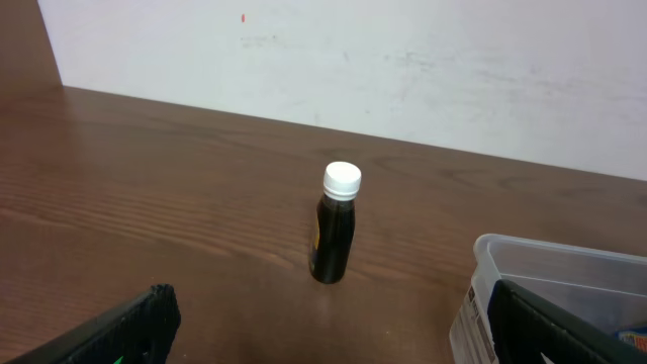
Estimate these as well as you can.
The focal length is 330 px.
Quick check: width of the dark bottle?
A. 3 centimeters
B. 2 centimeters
A

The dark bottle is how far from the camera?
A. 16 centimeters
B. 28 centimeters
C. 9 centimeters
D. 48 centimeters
B

